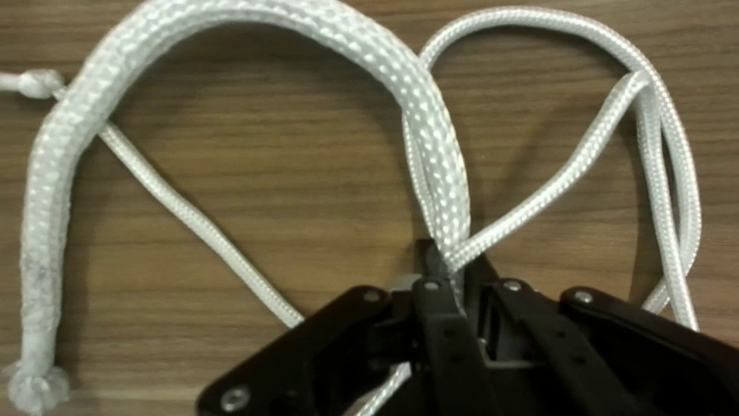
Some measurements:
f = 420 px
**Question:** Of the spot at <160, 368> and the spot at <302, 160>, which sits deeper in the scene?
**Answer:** the spot at <160, 368>

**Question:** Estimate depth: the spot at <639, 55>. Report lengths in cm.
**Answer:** ~14.4 cm

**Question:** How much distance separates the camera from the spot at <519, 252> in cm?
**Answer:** ~17.0 cm

